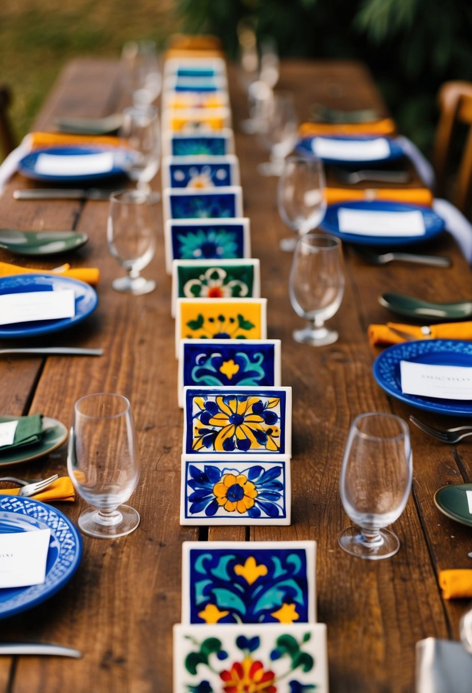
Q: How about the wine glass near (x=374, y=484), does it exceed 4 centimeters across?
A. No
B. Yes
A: B.
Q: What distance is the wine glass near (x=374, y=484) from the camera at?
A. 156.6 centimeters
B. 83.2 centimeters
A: A.
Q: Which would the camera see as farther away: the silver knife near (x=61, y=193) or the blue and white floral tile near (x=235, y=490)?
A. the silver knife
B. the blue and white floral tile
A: A.
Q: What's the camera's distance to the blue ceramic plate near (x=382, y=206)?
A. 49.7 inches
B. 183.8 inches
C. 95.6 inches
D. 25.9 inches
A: C.
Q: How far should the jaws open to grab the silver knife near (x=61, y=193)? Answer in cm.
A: 2.0 centimeters.
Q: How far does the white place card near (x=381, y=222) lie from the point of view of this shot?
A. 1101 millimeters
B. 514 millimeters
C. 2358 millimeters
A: C.
